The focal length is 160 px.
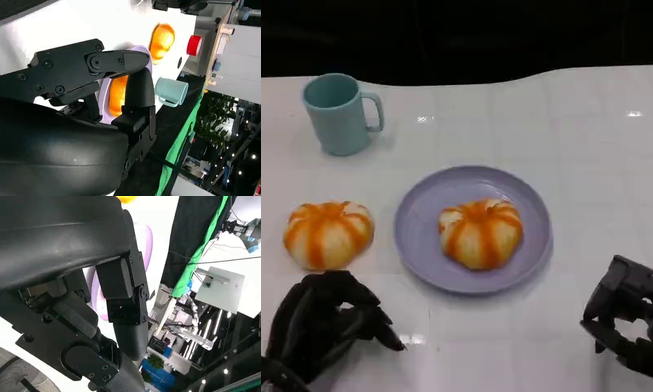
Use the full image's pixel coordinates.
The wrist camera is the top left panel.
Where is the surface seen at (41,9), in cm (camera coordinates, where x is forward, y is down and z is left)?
(17.1, -9.4, 9.4)

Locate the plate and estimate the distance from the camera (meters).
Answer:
(105,87), 0.270 meters

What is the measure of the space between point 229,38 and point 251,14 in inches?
17.73

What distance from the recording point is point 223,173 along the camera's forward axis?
4097 mm

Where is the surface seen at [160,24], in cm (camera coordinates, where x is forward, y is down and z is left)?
(42.9, -19.6, -8.1)

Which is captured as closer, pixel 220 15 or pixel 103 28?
pixel 103 28

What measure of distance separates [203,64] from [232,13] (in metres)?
0.657

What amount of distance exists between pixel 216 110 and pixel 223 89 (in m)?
1.722

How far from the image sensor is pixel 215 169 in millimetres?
4051

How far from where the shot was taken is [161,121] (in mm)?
1005

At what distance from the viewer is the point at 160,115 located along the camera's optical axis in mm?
1028

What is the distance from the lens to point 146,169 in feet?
2.813

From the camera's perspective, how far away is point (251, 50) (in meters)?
1.856

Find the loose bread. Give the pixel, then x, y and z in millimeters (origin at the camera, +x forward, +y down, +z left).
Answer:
[161,39], at (400, -144, -78)

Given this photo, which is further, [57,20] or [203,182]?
[203,182]

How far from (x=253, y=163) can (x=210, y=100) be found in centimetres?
218.2

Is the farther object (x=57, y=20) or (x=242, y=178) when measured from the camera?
(x=242, y=178)

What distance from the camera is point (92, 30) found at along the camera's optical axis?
238 millimetres

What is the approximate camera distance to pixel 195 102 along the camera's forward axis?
1073 mm
